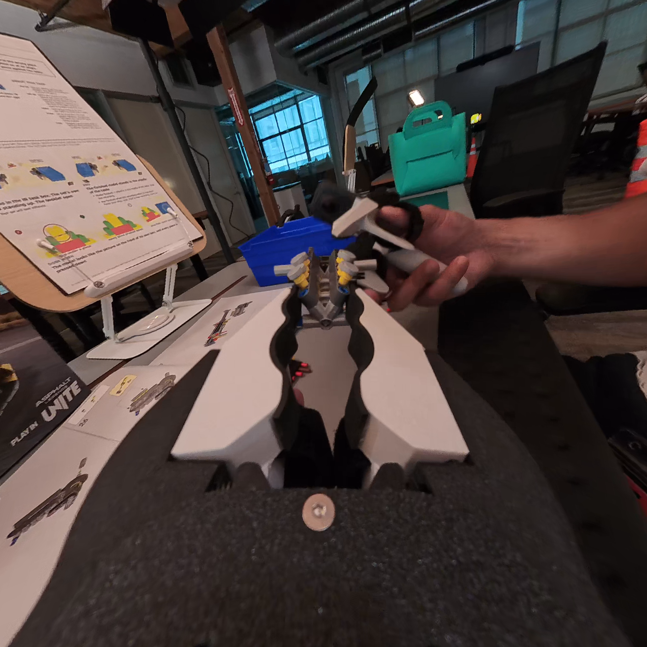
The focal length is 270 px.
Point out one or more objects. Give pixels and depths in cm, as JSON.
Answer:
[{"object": "small grey-and-yellow lego assembly", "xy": [324, 283], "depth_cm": 13.8}, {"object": "blue bin", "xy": [280, 252], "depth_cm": 58.0}, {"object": "instruction stand", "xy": [105, 195], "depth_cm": 48.5}]

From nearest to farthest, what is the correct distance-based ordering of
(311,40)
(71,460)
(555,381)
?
(555,381) → (71,460) → (311,40)

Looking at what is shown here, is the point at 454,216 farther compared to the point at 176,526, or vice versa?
the point at 454,216

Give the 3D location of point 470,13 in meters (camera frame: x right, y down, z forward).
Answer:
(2.548, -5.373, 4.713)

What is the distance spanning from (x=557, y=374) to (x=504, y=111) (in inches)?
55.59

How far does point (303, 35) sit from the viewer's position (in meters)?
4.458

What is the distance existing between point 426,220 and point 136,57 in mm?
5885

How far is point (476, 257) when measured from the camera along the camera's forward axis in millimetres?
278

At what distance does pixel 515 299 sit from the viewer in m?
0.316

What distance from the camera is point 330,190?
12.35 inches

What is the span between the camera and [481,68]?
15.896 ft

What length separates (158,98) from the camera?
13.740 feet

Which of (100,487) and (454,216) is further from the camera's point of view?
(454,216)

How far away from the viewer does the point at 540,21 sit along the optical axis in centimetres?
498.2

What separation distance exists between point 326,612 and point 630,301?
1.557 feet

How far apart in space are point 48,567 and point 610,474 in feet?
1.240

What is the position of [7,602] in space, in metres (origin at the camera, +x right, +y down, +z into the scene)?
(-0.218, 0.192, 0.187)

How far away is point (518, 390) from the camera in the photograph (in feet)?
0.692
